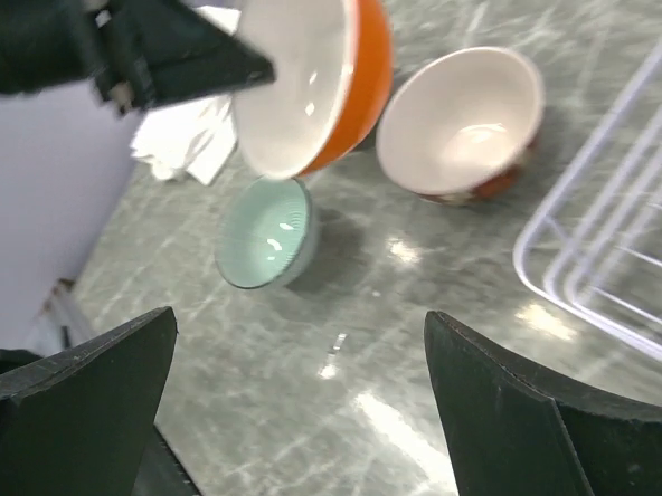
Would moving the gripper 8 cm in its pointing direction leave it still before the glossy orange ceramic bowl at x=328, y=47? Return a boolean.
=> true
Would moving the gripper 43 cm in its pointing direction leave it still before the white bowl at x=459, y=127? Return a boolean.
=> false
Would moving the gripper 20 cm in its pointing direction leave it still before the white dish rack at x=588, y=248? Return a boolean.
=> false
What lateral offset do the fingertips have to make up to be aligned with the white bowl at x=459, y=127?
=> It's 123 mm to the right.
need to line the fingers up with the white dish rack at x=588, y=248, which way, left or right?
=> Right for the white dish rack at x=588, y=248.
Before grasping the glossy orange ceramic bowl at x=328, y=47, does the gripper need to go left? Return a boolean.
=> false
